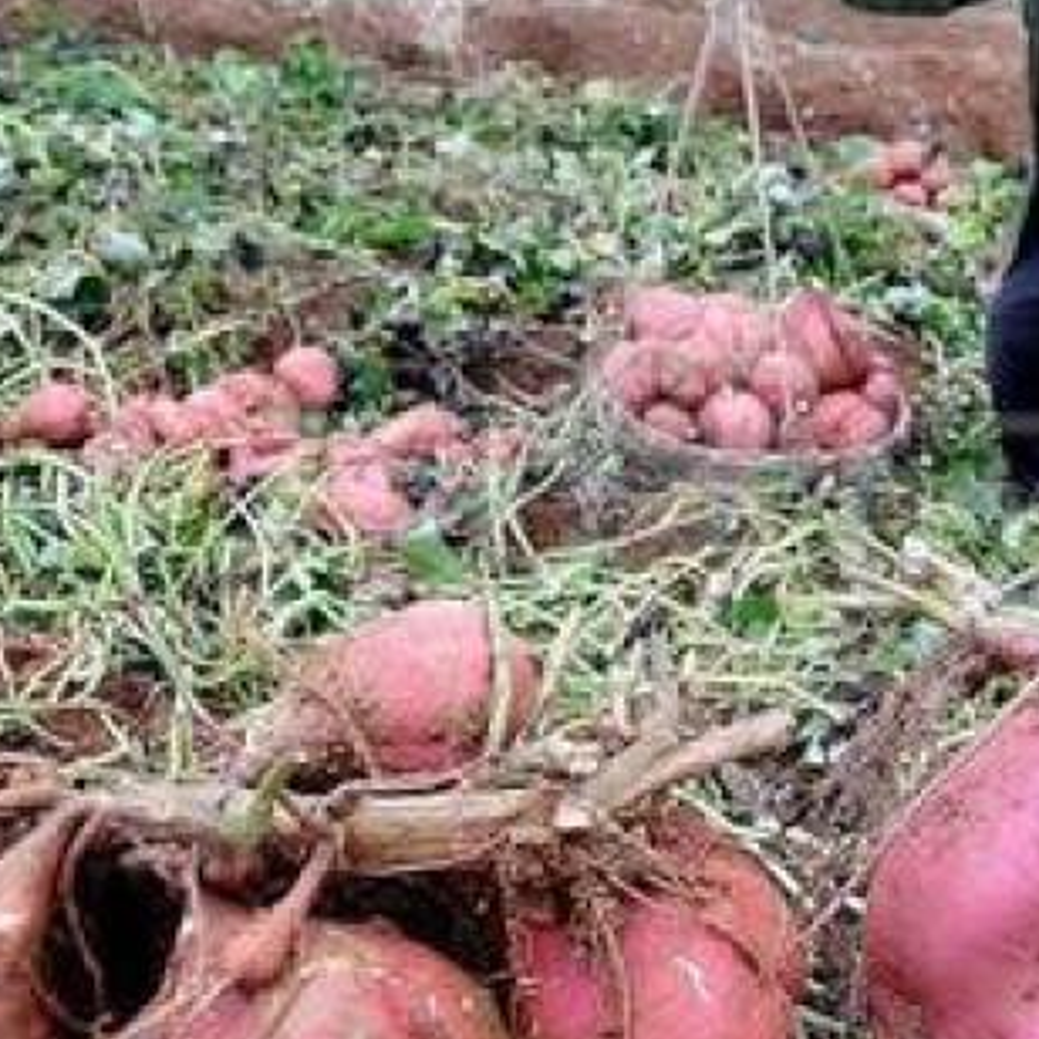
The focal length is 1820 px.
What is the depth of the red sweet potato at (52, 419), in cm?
356.1
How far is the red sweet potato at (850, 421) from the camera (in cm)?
391.8
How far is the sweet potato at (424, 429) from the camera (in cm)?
372.7
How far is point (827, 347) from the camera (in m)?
4.04
